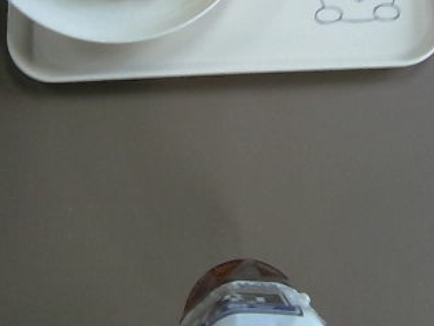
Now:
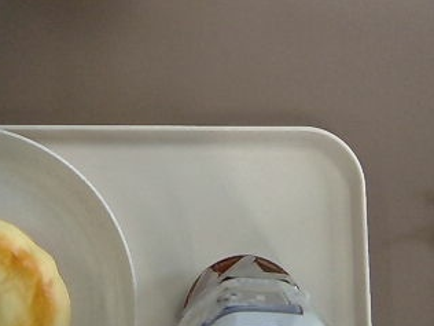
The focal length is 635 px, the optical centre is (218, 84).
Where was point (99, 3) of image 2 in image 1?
out of view
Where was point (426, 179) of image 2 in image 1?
out of view
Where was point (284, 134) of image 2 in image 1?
out of view
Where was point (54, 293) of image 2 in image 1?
out of view
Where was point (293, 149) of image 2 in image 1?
out of view
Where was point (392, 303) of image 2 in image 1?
out of view
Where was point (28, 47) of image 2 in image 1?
out of view
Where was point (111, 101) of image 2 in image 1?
out of view
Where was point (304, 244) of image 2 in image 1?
out of view
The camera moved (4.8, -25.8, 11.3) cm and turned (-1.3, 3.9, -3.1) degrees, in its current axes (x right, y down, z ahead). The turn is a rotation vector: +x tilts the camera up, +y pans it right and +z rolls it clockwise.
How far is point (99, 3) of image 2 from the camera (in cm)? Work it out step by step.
Same point in image 1: out of view, so can't triangulate
Depth ~ 38.4 cm
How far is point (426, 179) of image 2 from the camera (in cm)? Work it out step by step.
Same point in image 1: out of view, so can't triangulate
Depth ~ 37.5 cm
